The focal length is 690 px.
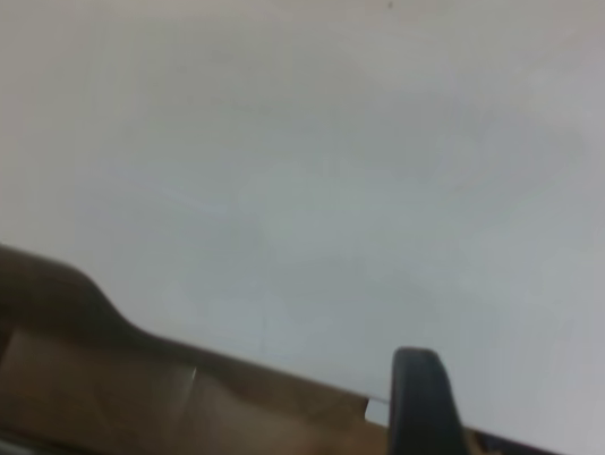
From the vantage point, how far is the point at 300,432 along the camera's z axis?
1.232 meters

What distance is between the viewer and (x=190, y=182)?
41.9 centimetres

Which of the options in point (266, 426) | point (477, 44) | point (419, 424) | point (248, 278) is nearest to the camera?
point (419, 424)

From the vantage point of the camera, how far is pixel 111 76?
1.420ft

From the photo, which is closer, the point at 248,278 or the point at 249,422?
the point at 248,278

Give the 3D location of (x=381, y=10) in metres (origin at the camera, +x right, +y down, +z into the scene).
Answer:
(0.051, -0.141, 0.453)

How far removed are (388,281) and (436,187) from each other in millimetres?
67

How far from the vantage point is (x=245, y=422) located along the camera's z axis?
123.2 centimetres

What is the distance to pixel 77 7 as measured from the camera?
0.443 m

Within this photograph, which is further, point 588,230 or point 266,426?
point 266,426

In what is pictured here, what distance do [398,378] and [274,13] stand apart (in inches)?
14.78

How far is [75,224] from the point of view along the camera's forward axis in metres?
0.409

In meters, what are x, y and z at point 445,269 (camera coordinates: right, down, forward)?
(0.085, 0.025, 0.413)

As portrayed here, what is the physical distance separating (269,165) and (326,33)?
97 millimetres

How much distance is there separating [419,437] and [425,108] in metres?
0.363

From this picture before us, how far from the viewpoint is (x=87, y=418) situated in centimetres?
122.0

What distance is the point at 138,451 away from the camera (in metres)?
1.212

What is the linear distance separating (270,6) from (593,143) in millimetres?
222

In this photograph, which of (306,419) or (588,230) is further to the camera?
(306,419)

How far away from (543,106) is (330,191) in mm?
147

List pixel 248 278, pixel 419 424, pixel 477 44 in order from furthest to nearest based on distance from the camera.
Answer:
pixel 477 44 > pixel 248 278 > pixel 419 424

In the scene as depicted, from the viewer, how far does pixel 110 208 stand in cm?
41.2

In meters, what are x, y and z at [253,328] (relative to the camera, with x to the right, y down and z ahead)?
(-0.029, 0.059, 0.399)
